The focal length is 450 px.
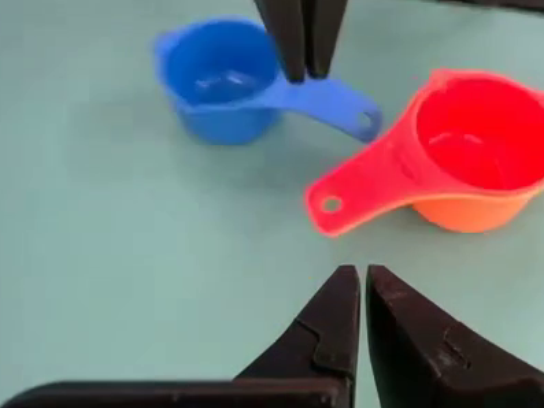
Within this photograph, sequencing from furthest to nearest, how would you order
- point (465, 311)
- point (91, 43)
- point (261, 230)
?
point (91, 43), point (261, 230), point (465, 311)

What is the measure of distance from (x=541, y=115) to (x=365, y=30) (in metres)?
0.154

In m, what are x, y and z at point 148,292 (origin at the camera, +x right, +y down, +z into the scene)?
(-0.066, 0.048, 0.252)

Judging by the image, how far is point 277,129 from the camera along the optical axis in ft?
0.978

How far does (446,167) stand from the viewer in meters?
0.262

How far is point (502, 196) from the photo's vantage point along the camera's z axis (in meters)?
0.198

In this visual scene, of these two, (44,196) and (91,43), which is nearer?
(44,196)

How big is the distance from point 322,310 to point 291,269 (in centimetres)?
17.3

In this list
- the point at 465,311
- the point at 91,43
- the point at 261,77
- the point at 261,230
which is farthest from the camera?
the point at 91,43

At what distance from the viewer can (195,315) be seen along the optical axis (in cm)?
24.3

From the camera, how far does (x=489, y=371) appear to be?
0.056 metres

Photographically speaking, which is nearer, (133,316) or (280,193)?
(133,316)

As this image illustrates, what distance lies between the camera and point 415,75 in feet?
1.021

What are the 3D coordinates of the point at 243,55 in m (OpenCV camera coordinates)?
(-0.018, -0.099, 0.305)

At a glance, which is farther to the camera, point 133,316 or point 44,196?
point 44,196

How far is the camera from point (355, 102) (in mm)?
263

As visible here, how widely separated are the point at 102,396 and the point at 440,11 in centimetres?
37.1

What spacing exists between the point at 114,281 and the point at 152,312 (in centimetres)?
2.9

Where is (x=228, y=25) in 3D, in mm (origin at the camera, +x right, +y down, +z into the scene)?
(-27, -112, 290)

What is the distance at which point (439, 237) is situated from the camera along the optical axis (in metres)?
0.253

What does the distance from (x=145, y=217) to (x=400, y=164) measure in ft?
0.498

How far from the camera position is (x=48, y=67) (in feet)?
1.104

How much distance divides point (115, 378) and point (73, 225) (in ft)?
0.309
